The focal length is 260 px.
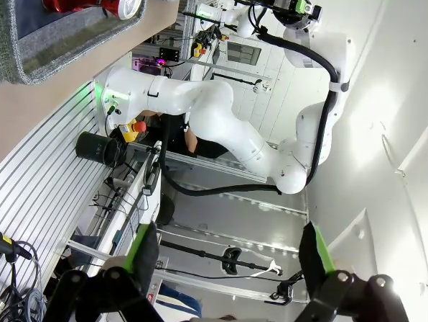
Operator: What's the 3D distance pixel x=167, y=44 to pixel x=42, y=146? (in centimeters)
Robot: approximately 149.1 centimeters
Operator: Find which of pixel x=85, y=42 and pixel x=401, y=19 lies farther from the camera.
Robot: pixel x=401, y=19
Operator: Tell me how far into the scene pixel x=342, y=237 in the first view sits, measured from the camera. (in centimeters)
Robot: approximately 256.5 centimeters
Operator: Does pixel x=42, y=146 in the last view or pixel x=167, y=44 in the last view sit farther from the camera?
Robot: pixel x=167, y=44 in the last view
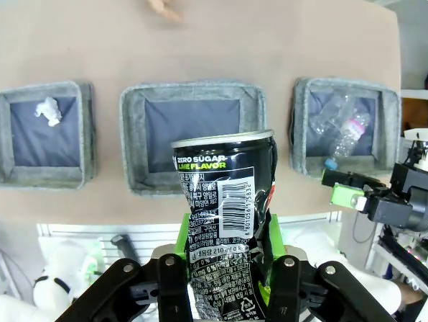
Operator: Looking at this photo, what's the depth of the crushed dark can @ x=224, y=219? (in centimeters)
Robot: approximately 11.7 centimeters
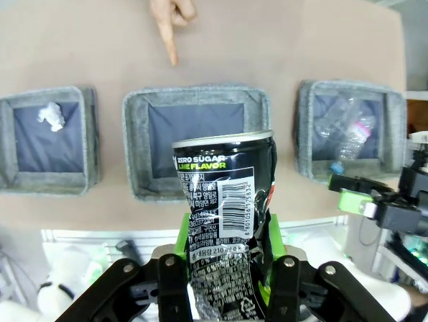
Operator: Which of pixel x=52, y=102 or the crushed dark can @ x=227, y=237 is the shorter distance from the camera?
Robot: the crushed dark can @ x=227, y=237
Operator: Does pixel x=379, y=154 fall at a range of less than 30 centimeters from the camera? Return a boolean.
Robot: false
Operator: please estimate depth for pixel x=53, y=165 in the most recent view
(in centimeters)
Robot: approximately 54.3 centimeters
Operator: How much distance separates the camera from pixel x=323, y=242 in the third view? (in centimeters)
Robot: approximately 77.0 centimeters
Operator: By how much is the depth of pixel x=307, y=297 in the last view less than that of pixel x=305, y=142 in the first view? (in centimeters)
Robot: 64.3 centimeters
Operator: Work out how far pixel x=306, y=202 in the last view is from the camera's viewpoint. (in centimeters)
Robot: approximately 63.0 centimeters
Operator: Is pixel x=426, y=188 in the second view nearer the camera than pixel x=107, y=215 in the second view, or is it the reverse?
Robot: pixel x=426, y=188 in the second view
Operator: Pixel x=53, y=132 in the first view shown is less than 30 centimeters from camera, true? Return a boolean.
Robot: false
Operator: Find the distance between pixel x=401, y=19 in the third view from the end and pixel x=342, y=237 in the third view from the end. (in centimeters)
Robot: approximately 257.9 centimeters
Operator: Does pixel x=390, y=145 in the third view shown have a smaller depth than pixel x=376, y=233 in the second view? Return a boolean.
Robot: true
